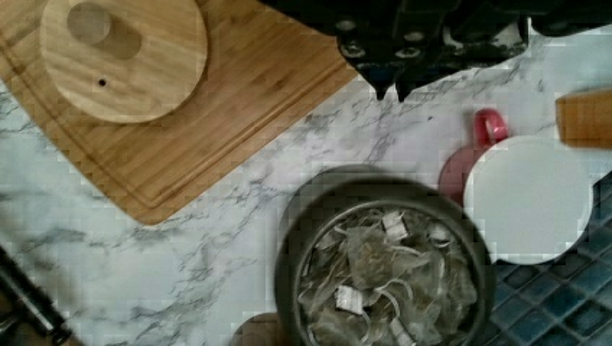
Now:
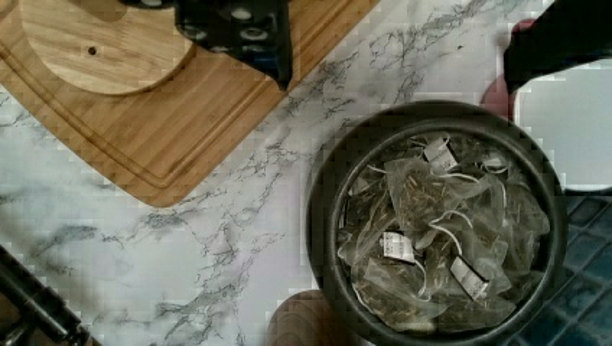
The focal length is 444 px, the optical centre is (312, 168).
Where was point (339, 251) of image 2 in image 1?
[301, 296]
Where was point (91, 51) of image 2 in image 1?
[101, 82]
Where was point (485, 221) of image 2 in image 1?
[424, 286]
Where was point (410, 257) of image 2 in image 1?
[359, 308]
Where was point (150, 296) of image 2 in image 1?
[128, 299]
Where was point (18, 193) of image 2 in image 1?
[16, 194]
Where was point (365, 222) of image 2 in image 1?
[326, 275]
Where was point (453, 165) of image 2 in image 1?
[404, 235]
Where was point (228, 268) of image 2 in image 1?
[201, 284]
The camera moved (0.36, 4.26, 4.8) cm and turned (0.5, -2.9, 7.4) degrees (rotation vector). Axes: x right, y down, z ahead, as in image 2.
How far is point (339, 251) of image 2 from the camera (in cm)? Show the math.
Same point in image 1: (301, 296)
Lens distortion: small
Corrected for the turn = (301, 296) rotated by (-0.5, 2.9, -7.4) degrees = (340, 299)
Shift in y = 299 - 251 = 48 px
Pixels from centre = 299 - 168 = 131 px
Depth = (focal length * move down - pixels from centre * move ahead) / shift = (444 * 4.26 - 131 * 4.8) / 48 = (1891.44 - 628.8) / 48 = 1262.64 / 48 = 26.3 cm
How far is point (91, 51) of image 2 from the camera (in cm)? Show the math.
Same point in image 1: (101, 82)
Lens distortion: small
Corrected for the turn = (101, 82) rotated by (-0.5, 2.9, -7.4) degrees = (119, 114)
Shift in y = 114 - 51 = 63 px
Pixels from centre = 114 - 168 = -54 px
Depth = (focal length * move down - pixels from centre * move ahead) / shift = (444 * 4.26 - (-54) * 4.8) / 63 = (1891.44 - (-259.2)) / 63 = 2150.64 / 63 = 34.1 cm
